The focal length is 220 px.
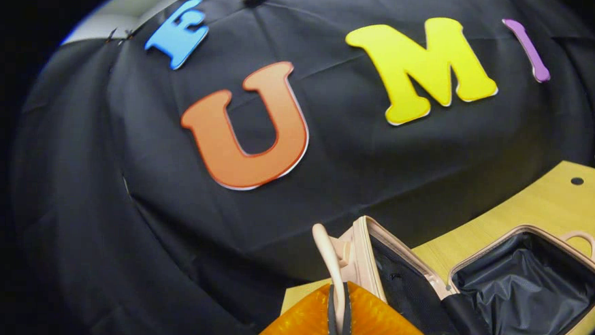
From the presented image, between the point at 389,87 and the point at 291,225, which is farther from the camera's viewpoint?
the point at 291,225

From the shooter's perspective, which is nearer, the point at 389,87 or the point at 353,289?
the point at 353,289

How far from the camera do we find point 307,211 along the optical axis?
1.523 ft

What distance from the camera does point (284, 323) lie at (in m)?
0.077

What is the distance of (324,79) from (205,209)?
437mm

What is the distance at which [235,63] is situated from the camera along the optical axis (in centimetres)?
46.4

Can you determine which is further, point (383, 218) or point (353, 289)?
point (383, 218)

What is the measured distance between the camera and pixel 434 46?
1.185ft

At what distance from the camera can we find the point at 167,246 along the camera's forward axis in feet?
1.540

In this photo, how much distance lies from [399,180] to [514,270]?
1.104 ft

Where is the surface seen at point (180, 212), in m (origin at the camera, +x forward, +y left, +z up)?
(0.496, 0.314, -0.120)

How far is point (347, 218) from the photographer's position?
45.5 centimetres

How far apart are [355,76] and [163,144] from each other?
1.673 ft

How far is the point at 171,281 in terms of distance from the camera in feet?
1.365

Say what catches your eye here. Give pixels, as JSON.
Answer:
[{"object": "lid handle", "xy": [330, 257]}]

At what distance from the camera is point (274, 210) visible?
18.68 inches

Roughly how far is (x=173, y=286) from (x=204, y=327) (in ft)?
0.481

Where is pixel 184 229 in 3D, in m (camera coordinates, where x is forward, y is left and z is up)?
(0.498, 0.311, -0.172)
